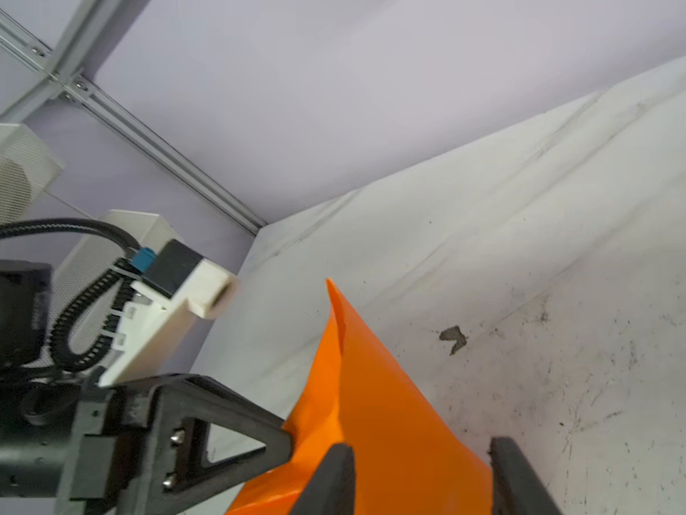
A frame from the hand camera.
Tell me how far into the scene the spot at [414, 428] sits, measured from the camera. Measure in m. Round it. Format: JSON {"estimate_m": 0.17}
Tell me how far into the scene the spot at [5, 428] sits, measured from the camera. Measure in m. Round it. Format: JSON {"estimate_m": 0.24}
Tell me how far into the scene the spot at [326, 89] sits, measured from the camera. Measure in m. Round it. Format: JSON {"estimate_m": 0.55}
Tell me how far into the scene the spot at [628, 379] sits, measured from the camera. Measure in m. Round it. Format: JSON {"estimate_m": 0.24}
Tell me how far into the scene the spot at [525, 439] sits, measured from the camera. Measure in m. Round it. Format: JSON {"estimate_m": 0.27}
